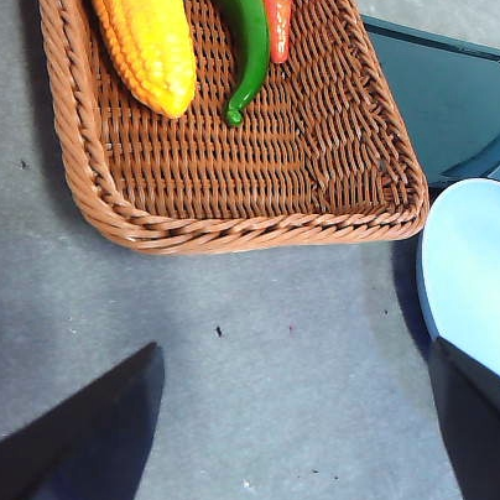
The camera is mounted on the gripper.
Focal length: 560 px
Q1. Quick one: tapping the corn at (142, 10) to move it farther from the green pepper at (230, 10). left or right side, as seen in the image?
A1. right

Q2. With x increasing toward the image's left edge, which of the green pepper at (230, 10) or the corn at (142, 10) has the larger x?
A2. the corn

